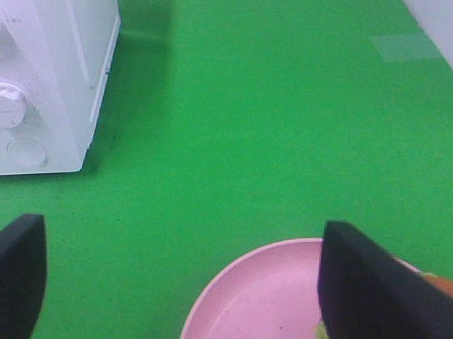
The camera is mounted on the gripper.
- How far ahead of your fingertips is the pink plate at (253,323), counting only the way the gripper faces in meters? Format: JSON
- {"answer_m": 0.189}
- Is the pink plate at (253,323) to the gripper's left or to its right? Format: JSON
- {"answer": "right"}
- Up-down offset from the TCP line to the pink plate at (253,323), per the wrist camera in meters? Format: JSON Positive means down.
- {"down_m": 0.196}
